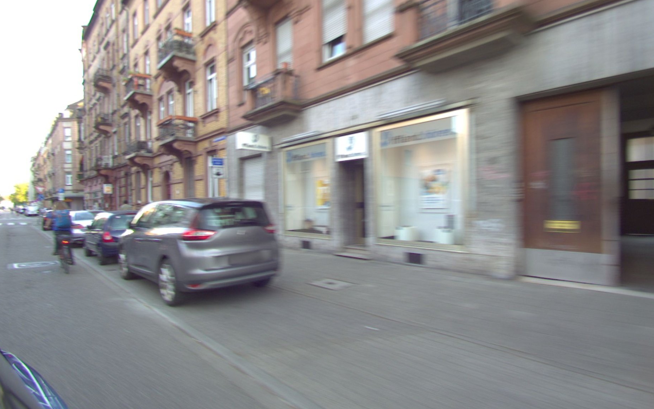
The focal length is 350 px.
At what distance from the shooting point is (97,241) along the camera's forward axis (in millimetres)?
9230

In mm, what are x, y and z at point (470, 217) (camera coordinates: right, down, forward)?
(2640, 228, 6595)

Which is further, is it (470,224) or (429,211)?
(429,211)

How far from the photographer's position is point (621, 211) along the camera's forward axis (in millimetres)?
5380

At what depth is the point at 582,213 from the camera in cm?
565

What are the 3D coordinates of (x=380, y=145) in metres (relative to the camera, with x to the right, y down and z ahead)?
(1.22, -1.32, 8.19)

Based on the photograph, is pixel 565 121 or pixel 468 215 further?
pixel 468 215

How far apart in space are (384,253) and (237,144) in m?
5.58

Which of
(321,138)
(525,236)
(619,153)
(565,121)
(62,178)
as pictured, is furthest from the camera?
(62,178)

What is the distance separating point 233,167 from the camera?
43.3 ft

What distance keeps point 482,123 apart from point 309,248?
561 centimetres

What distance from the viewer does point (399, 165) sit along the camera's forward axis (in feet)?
28.5

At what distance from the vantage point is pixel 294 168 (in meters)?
11.2

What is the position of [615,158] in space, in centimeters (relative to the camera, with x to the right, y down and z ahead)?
(427, -67, 539)

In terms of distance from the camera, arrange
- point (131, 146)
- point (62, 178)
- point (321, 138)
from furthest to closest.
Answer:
1. point (62, 178)
2. point (131, 146)
3. point (321, 138)

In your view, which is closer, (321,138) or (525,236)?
(525,236)

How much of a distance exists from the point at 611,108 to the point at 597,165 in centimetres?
82

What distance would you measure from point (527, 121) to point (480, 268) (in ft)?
8.47

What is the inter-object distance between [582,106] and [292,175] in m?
7.44

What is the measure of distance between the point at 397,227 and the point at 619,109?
15.1 ft

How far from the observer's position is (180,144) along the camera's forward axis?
15.4m

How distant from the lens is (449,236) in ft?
23.5

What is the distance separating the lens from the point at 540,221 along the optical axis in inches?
240
